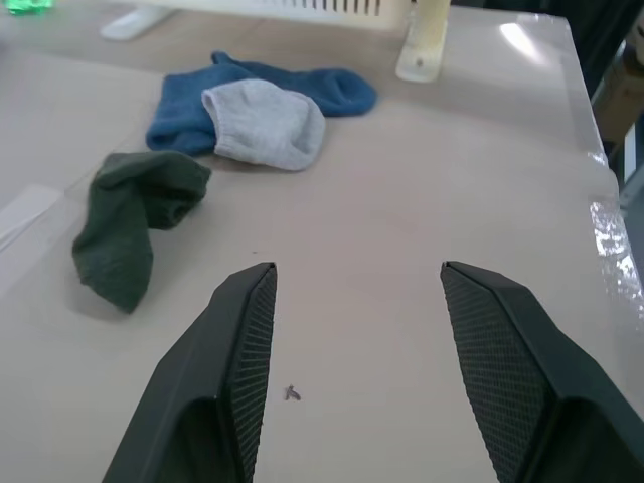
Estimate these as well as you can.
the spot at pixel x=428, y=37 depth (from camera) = 44 cm.
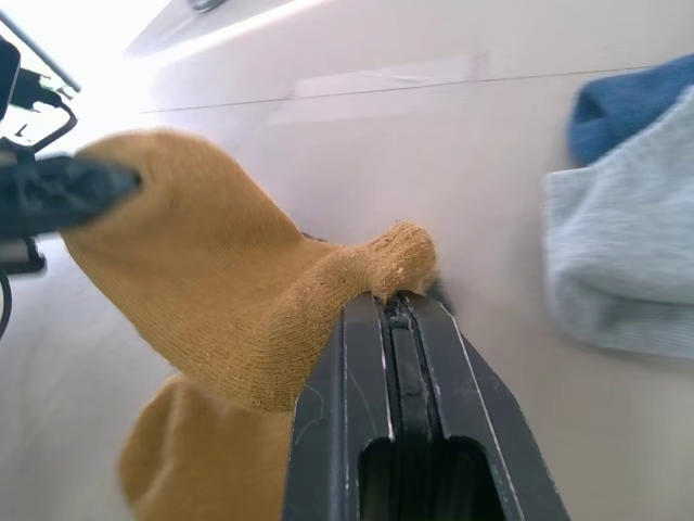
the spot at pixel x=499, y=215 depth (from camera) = 21 cm.
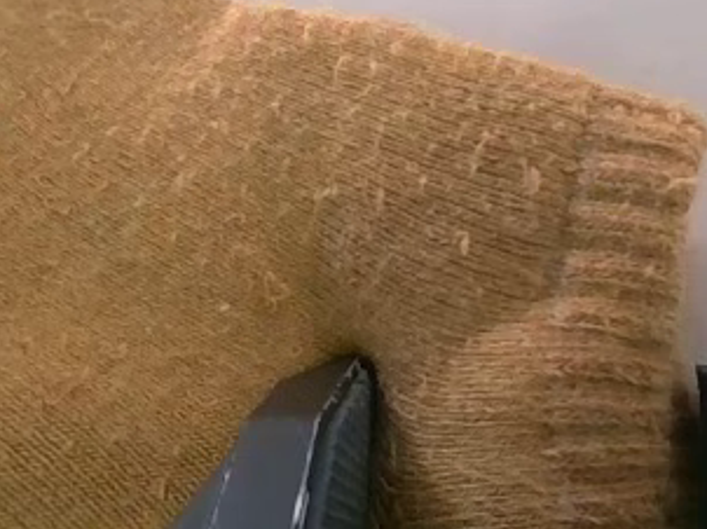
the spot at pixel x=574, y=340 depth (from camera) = 8 cm.
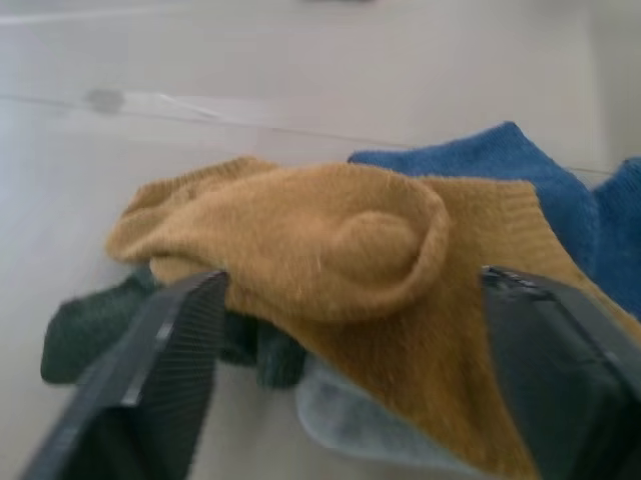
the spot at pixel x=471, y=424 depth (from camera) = 10 cm.
